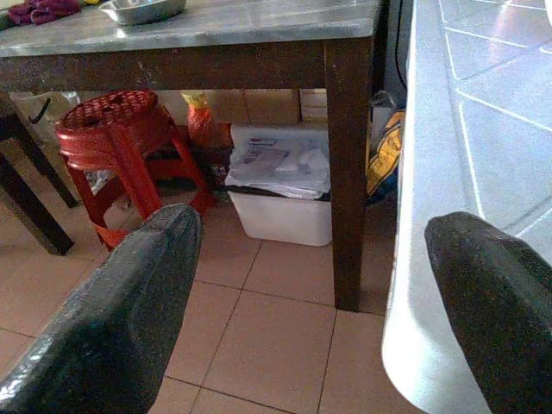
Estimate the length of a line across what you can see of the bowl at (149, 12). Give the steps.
Physical span ≈ 12.6 cm
Opposite edges: (104, 12), (180, 12)
Span in the image = 180 − 104 = 76 px
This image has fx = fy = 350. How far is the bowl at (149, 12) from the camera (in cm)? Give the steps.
Distance from the camera = focal length × physical span / span in the image = 350 × 12.6 / 76 = 58.0 cm
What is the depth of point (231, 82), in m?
0.566
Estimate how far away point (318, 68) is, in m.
0.506
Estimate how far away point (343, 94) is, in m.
0.510
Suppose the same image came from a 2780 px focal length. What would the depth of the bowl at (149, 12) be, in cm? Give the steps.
Distance from the camera = focal length × physical span / span in the image = 2780 × 12.6 / 76 = 460.9 cm
